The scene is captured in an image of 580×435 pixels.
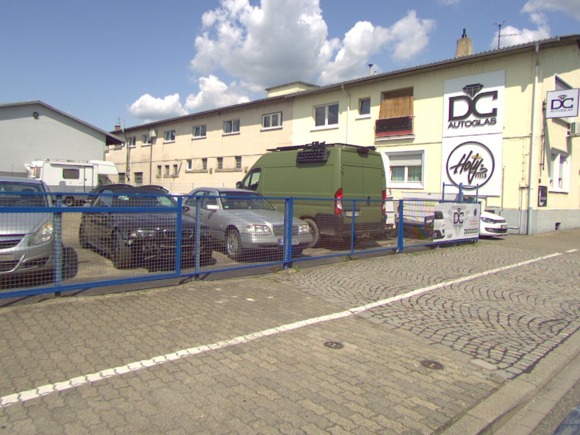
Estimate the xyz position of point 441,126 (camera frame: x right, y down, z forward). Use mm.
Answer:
(6869, -4032, 20304)

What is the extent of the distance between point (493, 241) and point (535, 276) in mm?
6137

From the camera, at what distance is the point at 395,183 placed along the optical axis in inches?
868

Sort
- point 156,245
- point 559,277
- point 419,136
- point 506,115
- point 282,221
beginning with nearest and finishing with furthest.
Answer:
point 156,245 < point 282,221 < point 559,277 < point 506,115 < point 419,136

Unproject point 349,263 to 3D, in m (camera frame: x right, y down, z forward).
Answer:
(1.17, 0.88, 8.85)

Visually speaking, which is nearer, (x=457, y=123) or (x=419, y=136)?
(x=457, y=123)

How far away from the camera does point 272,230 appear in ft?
24.6

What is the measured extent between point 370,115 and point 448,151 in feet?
15.0

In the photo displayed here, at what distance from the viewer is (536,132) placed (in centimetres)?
1772

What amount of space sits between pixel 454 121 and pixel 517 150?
9.29 ft

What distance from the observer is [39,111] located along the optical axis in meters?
29.5

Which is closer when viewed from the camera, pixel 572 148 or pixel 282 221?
pixel 282 221

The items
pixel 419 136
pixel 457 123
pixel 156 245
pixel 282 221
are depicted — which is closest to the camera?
pixel 156 245

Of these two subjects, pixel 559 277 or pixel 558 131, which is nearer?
pixel 559 277

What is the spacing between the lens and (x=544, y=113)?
17.6m

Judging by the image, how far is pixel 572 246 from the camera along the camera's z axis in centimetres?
1426

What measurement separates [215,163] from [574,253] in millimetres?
24283

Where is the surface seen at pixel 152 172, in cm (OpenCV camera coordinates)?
(-1297, -406, 3892)

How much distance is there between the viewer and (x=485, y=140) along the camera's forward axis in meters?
19.0

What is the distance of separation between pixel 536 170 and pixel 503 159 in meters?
1.29

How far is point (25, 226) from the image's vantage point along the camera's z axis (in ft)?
17.5

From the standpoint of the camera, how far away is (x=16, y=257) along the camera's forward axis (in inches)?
203

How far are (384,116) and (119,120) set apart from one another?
143 feet
